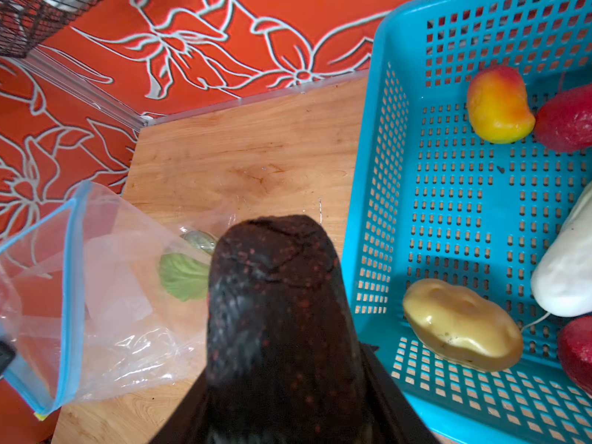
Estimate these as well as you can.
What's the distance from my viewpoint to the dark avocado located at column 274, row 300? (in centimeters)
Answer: Looks like 6.2 cm.
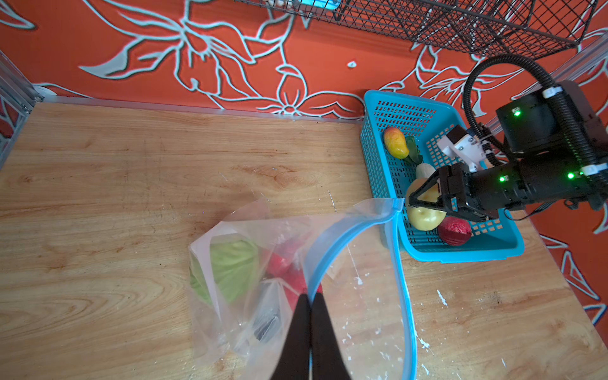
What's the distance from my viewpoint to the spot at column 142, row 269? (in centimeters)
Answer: Looks like 32.2 cm.
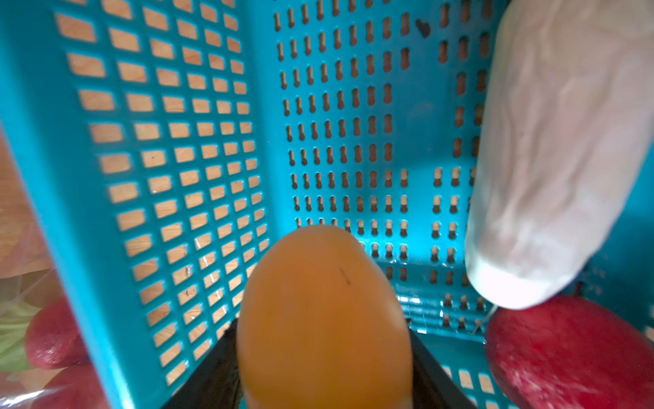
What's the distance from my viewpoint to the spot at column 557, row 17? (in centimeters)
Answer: Looks like 7.2 cm.
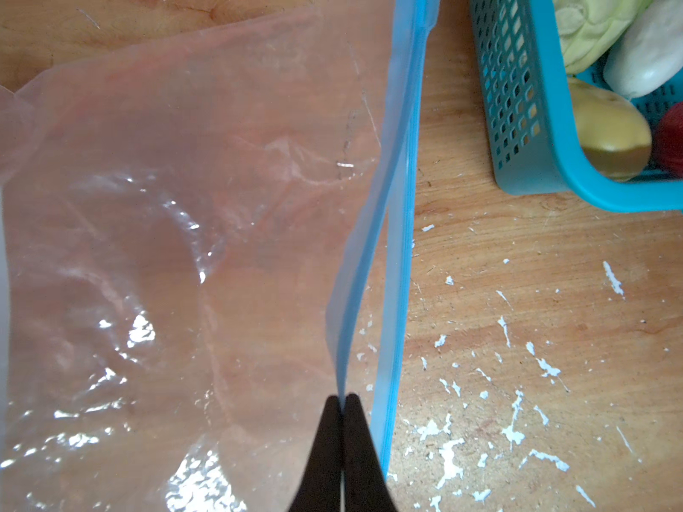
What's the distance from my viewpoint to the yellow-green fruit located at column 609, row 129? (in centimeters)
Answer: Looks like 18.7 cm.
